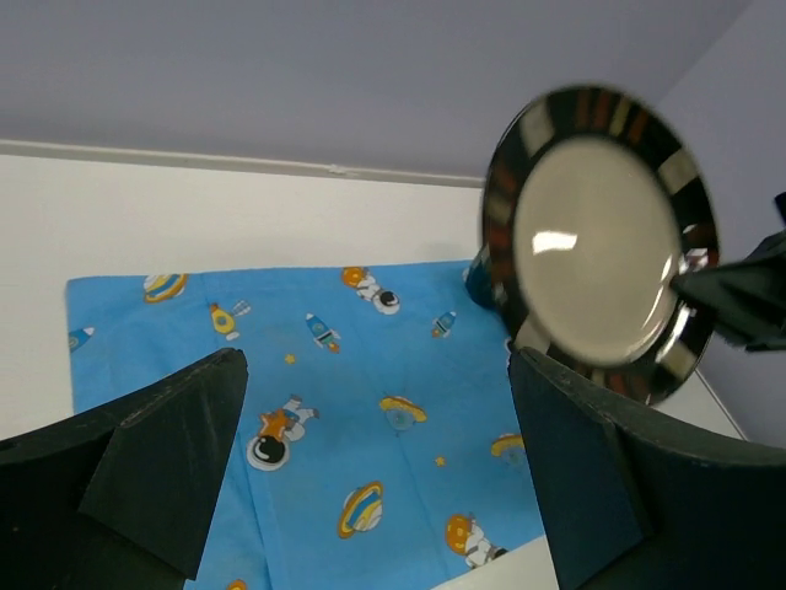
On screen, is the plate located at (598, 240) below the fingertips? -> no
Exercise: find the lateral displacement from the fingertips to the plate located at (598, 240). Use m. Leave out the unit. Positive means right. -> +0.154
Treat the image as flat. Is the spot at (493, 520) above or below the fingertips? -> below
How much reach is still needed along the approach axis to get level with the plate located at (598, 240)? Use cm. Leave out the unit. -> 17.4
